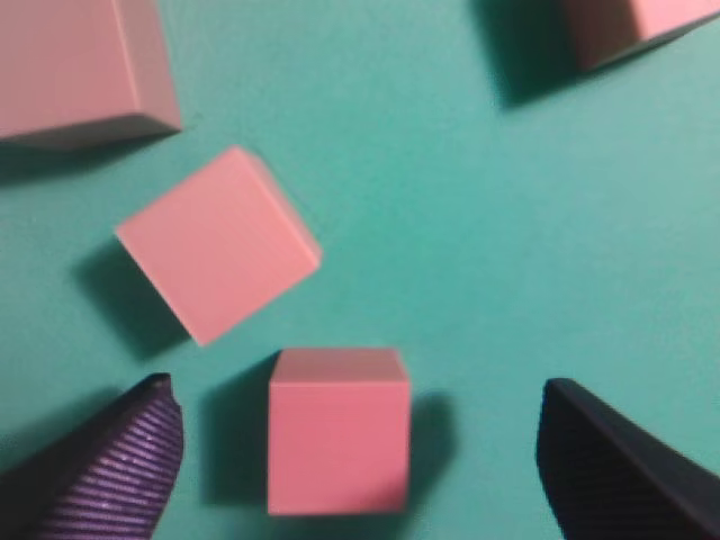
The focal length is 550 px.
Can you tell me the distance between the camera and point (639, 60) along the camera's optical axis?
0.141m

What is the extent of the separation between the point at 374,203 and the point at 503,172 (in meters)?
0.034

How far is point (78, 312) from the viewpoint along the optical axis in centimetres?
14.0

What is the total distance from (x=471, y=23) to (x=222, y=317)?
3.66 inches

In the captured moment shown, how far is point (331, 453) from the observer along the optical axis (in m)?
0.118

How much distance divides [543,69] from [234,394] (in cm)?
11.5

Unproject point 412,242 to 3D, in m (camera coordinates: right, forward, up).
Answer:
(0.013, 0.143, 0.002)

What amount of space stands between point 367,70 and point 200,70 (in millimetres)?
41

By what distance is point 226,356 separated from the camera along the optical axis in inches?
5.63

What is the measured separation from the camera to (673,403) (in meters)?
0.154

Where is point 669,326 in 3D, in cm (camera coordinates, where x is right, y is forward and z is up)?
(8.3, 15.1, -2.1)

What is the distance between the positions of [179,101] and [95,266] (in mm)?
46

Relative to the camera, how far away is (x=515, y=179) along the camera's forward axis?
143 millimetres

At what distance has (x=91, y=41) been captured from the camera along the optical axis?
0.106 m

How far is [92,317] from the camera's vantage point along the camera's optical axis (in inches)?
5.54

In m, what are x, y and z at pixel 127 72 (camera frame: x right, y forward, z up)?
(-0.045, 0.107, 0.034)

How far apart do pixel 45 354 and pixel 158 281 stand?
0.053 metres

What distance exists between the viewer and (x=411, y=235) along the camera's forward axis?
0.143m
